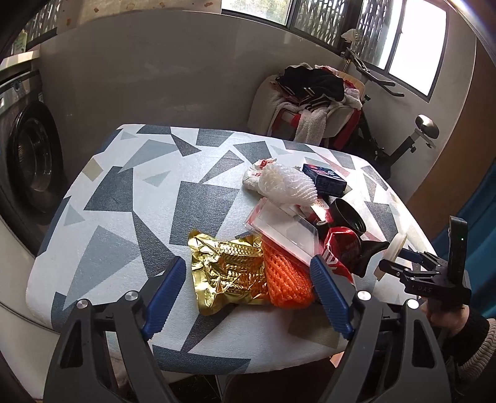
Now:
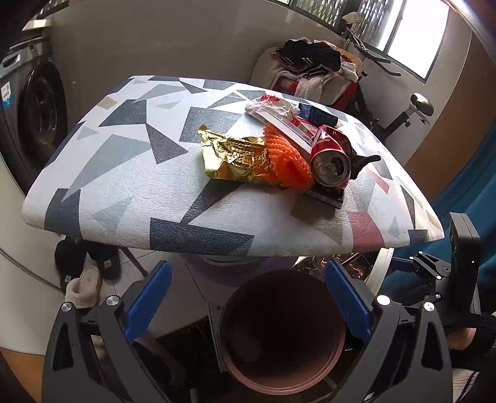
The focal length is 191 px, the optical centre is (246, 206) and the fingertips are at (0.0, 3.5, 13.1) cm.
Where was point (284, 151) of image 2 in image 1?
[282, 290]
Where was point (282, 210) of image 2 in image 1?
[279, 328]
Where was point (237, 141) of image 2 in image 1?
[232, 256]
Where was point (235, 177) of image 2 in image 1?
[230, 300]
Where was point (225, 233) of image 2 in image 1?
[223, 359]
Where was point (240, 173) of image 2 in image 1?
[236, 297]
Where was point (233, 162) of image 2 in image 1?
[228, 290]
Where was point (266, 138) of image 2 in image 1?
[264, 253]
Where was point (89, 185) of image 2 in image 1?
[85, 298]
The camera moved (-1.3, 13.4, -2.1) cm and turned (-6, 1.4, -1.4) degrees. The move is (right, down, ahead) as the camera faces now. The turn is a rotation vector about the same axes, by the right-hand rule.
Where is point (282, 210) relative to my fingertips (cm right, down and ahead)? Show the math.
Match in image 1: (279, 328)
Lens distortion: too large to triangulate
Estimated depth ≈ 25.0 cm
Right of the camera = (x - centre x) · depth / focal length = (282 - 246) · 25.0 / 191 = 4.7 cm
Down from the camera = (y - centre y) · depth / focal length = (210 - 206) · 25.0 / 191 = 0.5 cm
From the fingertips = (right, down, depth) - fingertips = (4.7, 0.5, 25.0) - (0.0, 3.5, 13.1) = (4.7, -3.0, 11.9) cm
Between the fingers? no
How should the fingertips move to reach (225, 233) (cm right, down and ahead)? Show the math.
Match in image 1: (223, 359)
Lens distortion: too large to triangulate
Estimated depth ≈ 21.2 cm
Right of the camera = (x - centre x) · depth / focal length = (225 - 246) · 21.2 / 191 = -2.3 cm
Down from the camera = (y - centre y) · depth / focal length = (233 - 206) · 21.2 / 191 = 3.0 cm
From the fingertips = (right, down, depth) - fingertips = (-2.3, 3.0, 21.2) - (0.0, 3.5, 13.1) = (-2.3, -0.5, 8.1) cm
Between the fingers? no
